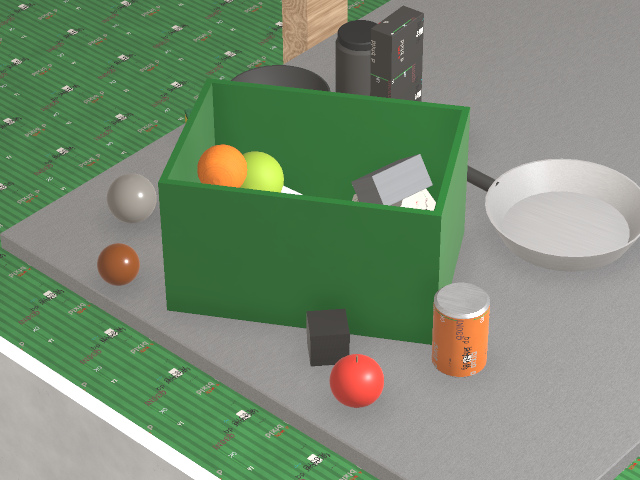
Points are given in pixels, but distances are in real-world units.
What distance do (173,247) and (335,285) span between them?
8.92 inches

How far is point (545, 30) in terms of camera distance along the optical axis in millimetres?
3285

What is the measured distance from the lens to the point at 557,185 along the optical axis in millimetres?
2910

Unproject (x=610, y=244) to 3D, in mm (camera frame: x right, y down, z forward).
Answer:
(421, 7, 2807)

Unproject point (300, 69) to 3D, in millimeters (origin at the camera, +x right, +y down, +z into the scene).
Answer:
(-31, -273, 3103)

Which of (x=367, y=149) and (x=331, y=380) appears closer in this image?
(x=331, y=380)

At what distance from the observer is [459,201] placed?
106.86 inches

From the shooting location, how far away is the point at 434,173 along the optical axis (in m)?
2.77

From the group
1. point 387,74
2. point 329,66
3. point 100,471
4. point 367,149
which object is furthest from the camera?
point 329,66

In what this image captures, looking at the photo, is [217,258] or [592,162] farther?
[592,162]

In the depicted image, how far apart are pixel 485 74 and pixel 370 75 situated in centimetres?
26.6

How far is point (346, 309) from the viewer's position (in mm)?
2632

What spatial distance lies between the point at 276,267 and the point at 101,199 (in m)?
0.41

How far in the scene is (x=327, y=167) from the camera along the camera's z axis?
280.7cm

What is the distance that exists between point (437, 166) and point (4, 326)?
4.509ft

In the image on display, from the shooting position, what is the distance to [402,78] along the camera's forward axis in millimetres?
3000

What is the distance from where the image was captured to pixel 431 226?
8.257 feet

